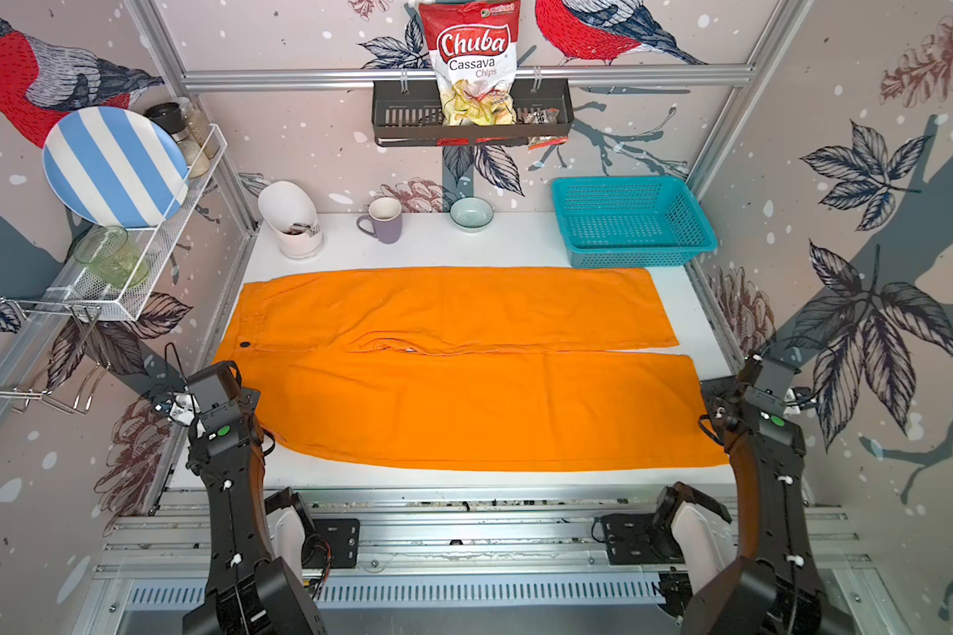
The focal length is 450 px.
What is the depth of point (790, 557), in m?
0.43
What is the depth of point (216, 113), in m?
1.04
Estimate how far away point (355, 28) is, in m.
0.90
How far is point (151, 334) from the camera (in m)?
0.88
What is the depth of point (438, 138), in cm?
91.7
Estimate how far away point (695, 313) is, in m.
1.04
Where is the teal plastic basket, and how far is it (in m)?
(622, 221), 1.236 m
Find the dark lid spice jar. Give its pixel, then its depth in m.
(169, 114), 0.805 m
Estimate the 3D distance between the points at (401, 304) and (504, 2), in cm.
64.8
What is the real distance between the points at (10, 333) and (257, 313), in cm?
47.0
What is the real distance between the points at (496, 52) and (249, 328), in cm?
78.7
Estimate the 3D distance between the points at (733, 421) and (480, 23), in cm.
73.5
